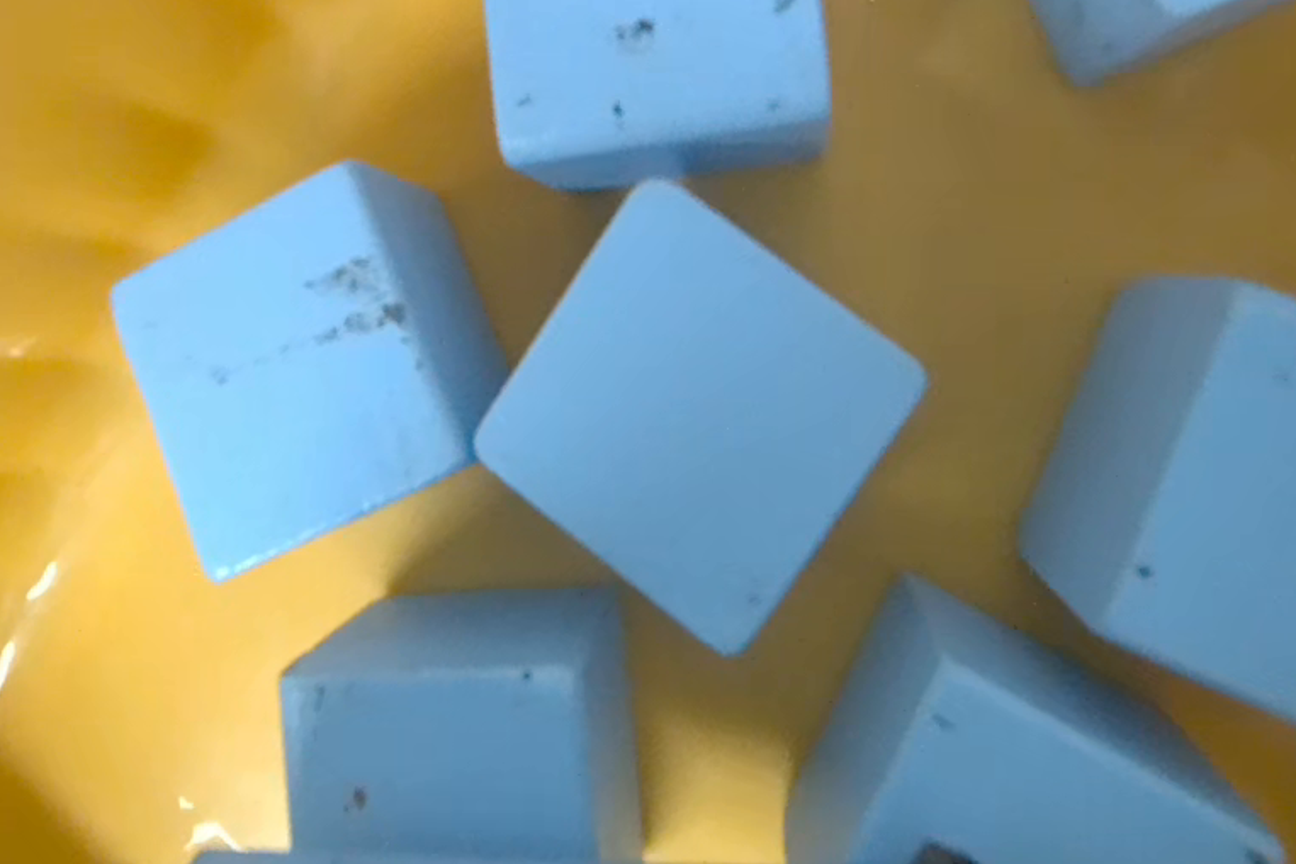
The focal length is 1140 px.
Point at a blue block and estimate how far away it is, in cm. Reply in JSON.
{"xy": [702, 408], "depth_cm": 10.0}
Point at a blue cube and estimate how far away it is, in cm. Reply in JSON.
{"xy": [306, 336], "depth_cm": 10.9}
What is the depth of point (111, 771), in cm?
14.6
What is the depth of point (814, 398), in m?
0.099
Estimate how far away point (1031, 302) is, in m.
0.123
